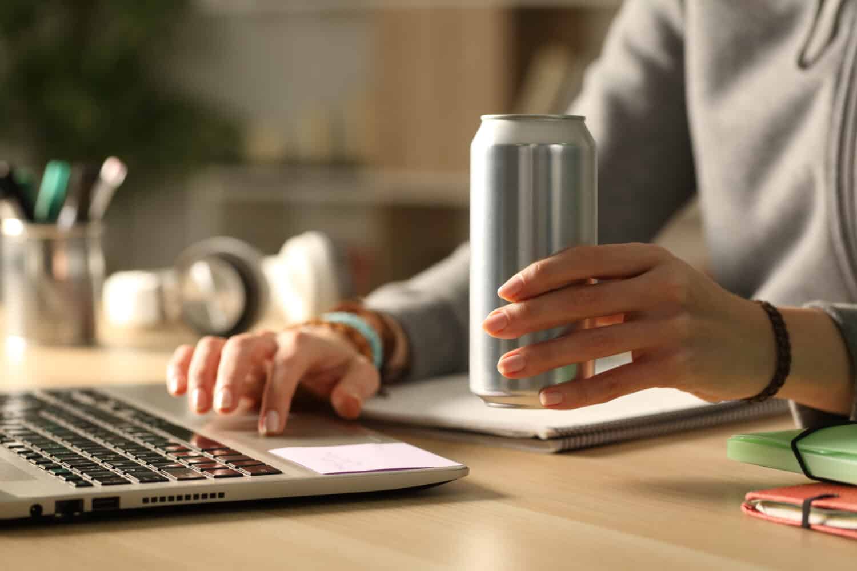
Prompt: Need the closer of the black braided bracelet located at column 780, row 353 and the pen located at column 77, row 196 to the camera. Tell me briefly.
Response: The black braided bracelet, by the look of it.

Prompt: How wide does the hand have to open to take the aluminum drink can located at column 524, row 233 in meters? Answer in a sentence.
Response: I'd put it at 0.061 m.

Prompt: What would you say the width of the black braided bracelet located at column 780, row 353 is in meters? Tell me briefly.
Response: Looks like 0.008 m.

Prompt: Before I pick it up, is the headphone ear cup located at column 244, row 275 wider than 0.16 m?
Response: Nope

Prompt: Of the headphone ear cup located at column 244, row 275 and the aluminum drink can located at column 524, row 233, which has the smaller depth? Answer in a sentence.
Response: Pretty sure it's the aluminum drink can.

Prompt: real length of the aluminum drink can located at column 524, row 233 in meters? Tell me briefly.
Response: Roughly 0.143 m.

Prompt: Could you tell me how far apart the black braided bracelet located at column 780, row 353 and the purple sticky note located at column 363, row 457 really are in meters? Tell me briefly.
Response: approx 0.235 m

